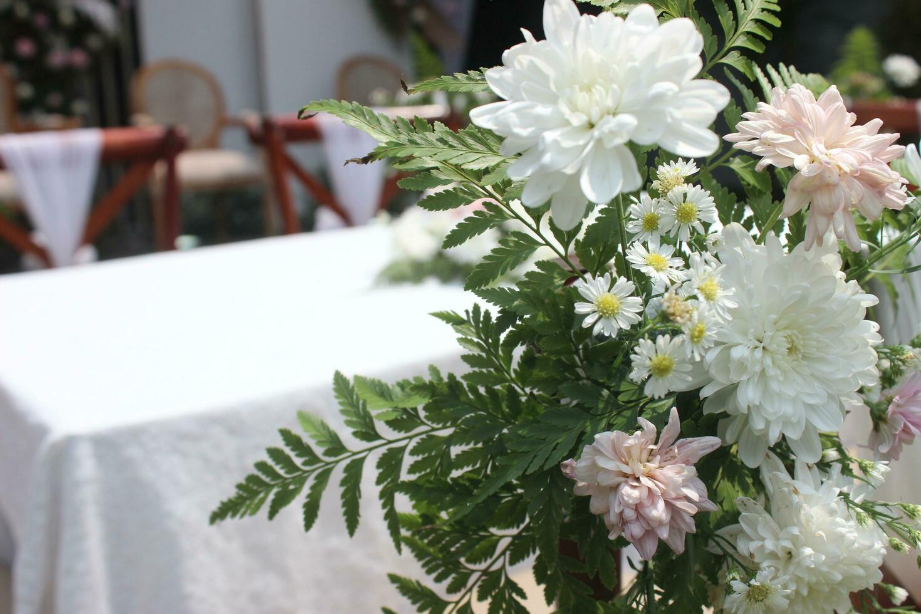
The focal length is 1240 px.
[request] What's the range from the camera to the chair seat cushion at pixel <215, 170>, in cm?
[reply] around 477.0cm
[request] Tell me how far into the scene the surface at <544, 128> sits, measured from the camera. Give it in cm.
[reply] around 124.5cm
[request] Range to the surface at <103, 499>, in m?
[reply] around 1.684m
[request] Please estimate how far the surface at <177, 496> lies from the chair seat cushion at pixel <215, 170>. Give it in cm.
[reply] around 320.7cm
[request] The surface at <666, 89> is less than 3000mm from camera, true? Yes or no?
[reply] yes
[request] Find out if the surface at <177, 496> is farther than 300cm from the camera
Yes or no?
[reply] no
